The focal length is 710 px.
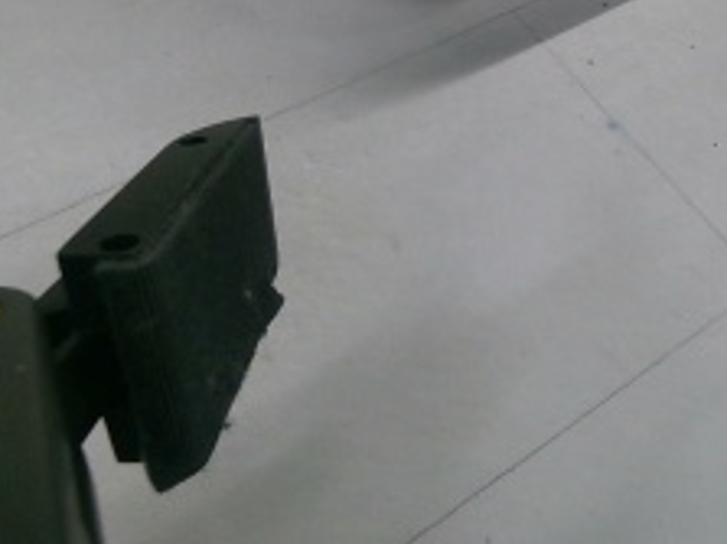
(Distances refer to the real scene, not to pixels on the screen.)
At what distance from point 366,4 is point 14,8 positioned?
85 millimetres

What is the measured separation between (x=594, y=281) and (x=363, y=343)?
0.049m

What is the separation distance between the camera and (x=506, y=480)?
0.414ft

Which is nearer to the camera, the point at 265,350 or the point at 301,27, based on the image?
the point at 265,350

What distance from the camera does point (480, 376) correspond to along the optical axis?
0.135m

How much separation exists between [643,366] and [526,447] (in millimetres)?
29

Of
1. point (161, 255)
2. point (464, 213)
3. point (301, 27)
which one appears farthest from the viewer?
point (301, 27)

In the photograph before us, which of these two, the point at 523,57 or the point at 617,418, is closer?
the point at 617,418

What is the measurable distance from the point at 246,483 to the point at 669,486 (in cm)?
7.5

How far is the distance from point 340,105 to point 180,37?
45mm

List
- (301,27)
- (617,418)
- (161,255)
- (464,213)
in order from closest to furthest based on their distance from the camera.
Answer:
(161,255)
(617,418)
(464,213)
(301,27)

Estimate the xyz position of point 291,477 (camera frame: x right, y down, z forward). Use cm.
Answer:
(-1.2, 3.6, 13.0)

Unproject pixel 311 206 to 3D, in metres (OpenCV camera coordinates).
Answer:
(-0.010, -0.014, 0.155)

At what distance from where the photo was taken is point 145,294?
0.076 m

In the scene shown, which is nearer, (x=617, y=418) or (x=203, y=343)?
(x=203, y=343)

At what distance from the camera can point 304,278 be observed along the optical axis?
147 millimetres

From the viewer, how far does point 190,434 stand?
0.274 ft

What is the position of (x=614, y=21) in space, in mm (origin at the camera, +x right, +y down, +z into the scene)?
(66, -66, 175)

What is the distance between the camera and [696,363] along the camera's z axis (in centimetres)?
13.3

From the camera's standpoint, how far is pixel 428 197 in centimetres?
15.4

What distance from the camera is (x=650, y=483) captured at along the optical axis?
124 millimetres

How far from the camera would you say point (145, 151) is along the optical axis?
0.164 m

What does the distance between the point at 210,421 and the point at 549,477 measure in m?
0.067
